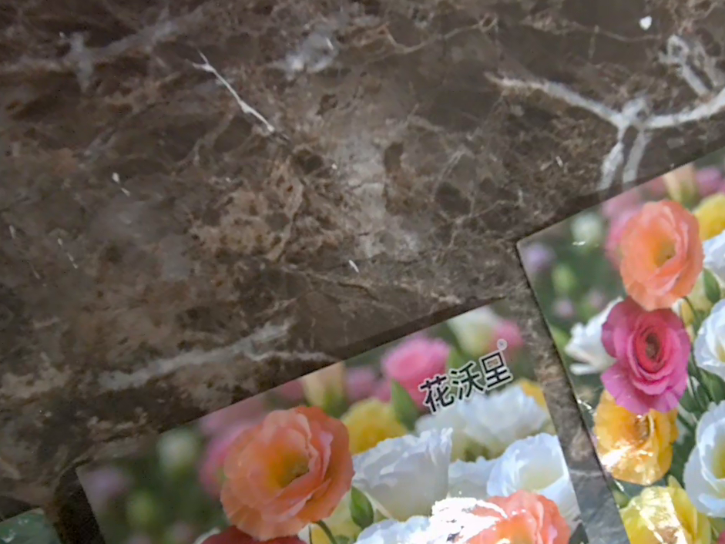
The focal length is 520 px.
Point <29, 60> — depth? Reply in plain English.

From the viewpoint of this photo, point <29, 60> is 14.1 centimeters away.

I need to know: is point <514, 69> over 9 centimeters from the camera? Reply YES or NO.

YES.

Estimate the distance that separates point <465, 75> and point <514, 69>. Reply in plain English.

Taking depth into account, point <465, 75> and point <514, 69> are 1.5 centimeters apart.

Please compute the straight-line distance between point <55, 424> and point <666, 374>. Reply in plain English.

The distance from point <55, 424> to point <666, 374> is 16.7 centimeters.

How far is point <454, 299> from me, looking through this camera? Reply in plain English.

Looking through the camera, point <454, 299> is about 14.5 centimeters away.

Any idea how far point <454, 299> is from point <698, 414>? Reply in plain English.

Measured in 3D, the distance from point <454, 299> to point <698, 414> is 8.3 centimeters.

